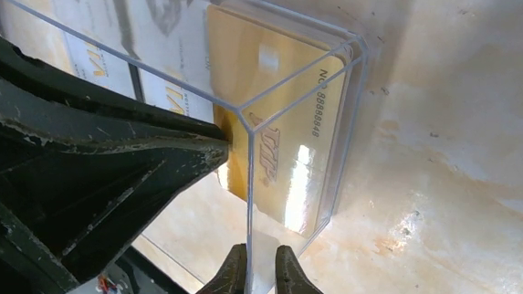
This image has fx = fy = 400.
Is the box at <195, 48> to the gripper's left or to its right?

Left, that's it.

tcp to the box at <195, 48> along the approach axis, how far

7 centimetres or so.

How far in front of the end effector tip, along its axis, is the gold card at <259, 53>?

Approx. 5 centimetres.

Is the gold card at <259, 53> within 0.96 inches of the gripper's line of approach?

No

